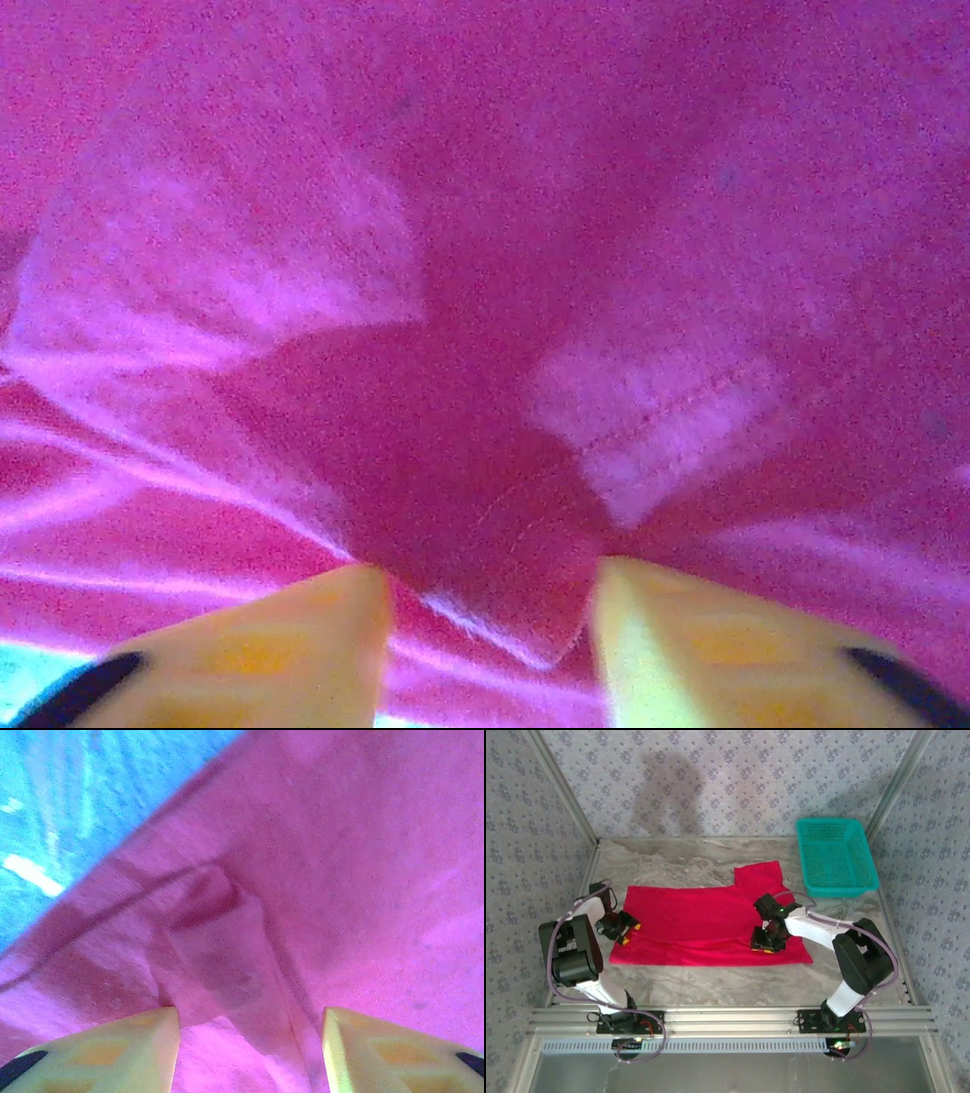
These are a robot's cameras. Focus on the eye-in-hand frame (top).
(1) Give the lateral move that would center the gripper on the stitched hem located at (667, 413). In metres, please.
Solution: 0.025 to the right
